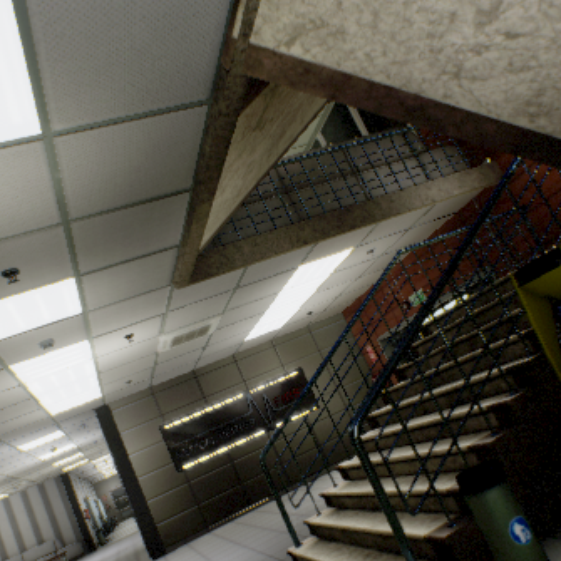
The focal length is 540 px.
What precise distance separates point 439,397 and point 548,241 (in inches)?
156

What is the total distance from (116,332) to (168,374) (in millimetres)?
4343

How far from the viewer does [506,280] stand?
17.1 feet

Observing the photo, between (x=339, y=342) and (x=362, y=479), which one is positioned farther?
(x=339, y=342)

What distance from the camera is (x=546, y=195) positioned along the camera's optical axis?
740cm

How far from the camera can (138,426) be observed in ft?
36.0

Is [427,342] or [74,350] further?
[74,350]

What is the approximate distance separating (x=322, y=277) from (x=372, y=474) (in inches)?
234

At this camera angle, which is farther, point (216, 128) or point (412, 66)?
point (216, 128)

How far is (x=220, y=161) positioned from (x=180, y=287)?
2378 millimetres

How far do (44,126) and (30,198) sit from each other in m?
0.66

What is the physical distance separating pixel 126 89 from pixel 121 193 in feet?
3.40

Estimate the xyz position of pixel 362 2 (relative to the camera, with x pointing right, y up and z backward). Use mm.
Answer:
(379, 1287, -2677)

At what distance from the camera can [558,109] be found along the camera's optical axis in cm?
312

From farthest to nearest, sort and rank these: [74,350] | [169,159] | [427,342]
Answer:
[74,350], [427,342], [169,159]

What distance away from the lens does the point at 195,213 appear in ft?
14.7

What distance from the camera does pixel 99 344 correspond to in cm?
692

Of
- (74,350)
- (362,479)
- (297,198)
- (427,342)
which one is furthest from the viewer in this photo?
(297,198)

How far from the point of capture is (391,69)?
301cm

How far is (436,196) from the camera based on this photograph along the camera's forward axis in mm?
7444

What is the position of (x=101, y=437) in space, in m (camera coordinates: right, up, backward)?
(-5.42, -4.78, -15.61)

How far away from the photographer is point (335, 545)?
463cm

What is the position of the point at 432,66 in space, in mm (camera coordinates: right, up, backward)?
(790, 1101, -2956)
